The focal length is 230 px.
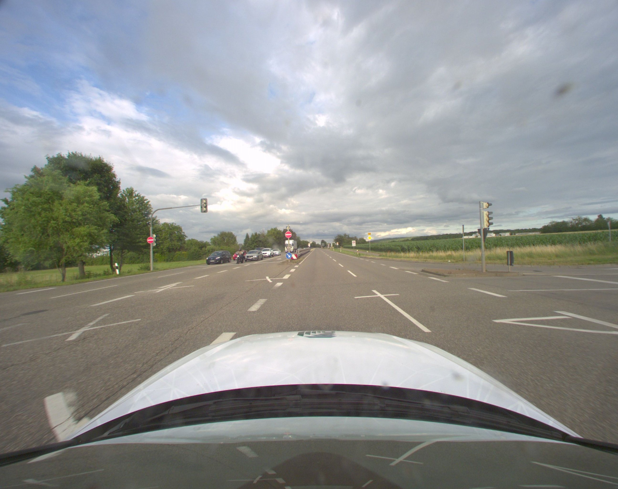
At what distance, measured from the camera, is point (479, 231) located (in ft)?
41.0

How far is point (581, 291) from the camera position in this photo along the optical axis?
24.5 ft

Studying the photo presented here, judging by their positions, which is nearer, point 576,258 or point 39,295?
point 39,295

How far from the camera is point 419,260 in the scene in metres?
21.7

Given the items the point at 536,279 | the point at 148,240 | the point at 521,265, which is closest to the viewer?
the point at 536,279

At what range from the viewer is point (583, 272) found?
12113 millimetres

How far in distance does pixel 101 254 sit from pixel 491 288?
27.4 m

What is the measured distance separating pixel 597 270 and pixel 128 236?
132ft

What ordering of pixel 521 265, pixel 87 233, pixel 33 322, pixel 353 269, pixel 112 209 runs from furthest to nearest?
pixel 112 209
pixel 87 233
pixel 521 265
pixel 353 269
pixel 33 322

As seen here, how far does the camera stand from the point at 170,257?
254ft

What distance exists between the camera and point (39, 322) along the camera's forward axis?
5.52m

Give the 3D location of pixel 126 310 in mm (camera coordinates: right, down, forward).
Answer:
(-4975, 1780, 6165)

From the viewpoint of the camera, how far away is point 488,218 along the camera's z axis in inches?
475

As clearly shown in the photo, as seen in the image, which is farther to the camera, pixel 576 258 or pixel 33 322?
pixel 576 258

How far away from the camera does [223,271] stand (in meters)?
16.9

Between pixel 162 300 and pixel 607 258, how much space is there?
2729 cm

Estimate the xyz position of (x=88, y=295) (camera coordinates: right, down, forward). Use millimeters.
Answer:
(-9146, 2095, 9407)

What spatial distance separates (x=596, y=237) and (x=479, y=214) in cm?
2872

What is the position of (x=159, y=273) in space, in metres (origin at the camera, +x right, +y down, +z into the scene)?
(-13.10, 2.51, 19.70)

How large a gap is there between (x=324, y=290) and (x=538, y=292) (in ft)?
22.7

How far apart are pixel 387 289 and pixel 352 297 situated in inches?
73.3

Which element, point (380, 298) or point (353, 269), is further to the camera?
point (353, 269)

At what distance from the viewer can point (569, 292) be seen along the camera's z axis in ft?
24.0
